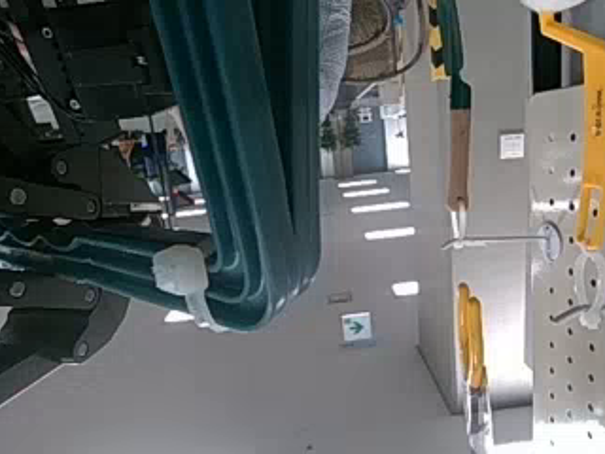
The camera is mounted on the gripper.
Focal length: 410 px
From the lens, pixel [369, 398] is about 8.4 feet away.
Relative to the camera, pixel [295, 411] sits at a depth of 8.5 feet.
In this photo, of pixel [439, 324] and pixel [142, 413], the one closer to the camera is pixel [439, 324].
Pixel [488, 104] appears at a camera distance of 5.8 feet.
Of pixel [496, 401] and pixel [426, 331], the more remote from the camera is pixel [426, 331].
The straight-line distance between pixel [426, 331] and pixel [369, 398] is 1.9 feet.
